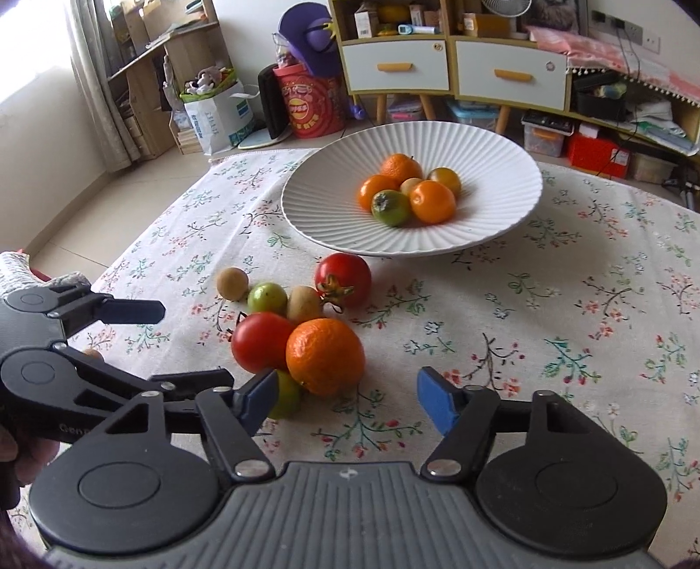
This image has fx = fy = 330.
Comparing how far the spot at pixel (154, 79) and the spot at pixel (274, 322) are from the camera, the nearer is the spot at pixel (274, 322).
The estimated depth of the spot at pixel (394, 409) from the camera is 164 mm.
From the viewpoint of this photo, the spot at pixel (458, 174) is 267 mm away.
The distance from the camera to the spot at pixel (228, 452) is 61 mm.
